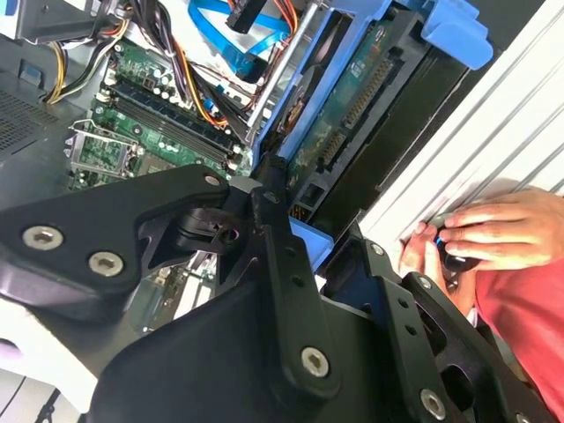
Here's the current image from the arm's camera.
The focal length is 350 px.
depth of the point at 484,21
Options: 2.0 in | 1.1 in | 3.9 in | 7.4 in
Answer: 7.4 in
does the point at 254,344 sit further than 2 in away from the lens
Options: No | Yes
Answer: Yes
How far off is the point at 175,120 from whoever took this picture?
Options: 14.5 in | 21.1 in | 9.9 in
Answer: 14.5 in
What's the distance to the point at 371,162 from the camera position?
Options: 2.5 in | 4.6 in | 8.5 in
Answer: 4.6 in
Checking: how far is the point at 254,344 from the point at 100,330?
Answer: 1.1 in
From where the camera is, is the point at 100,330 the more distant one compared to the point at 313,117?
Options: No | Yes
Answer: No
